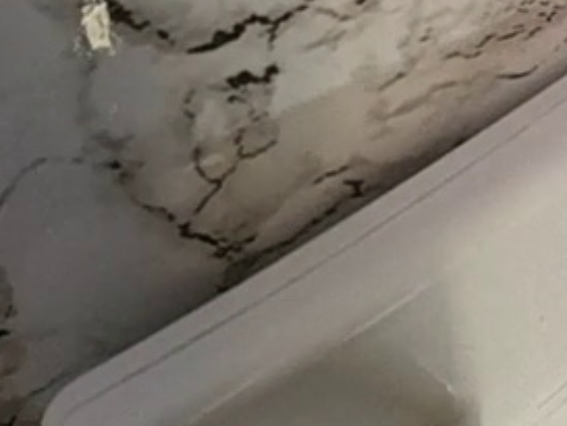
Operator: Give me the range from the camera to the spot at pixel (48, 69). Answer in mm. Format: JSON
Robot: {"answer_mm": 78}
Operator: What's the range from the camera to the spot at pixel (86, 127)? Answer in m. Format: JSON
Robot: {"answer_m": 0.083}
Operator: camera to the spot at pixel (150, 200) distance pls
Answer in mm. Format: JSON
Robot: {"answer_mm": 91}
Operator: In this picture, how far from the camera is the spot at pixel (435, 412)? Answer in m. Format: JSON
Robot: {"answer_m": 0.097}
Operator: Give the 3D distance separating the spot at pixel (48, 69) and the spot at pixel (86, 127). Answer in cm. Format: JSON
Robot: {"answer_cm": 0.9}
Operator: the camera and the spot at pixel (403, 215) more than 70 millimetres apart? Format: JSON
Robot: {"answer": true}
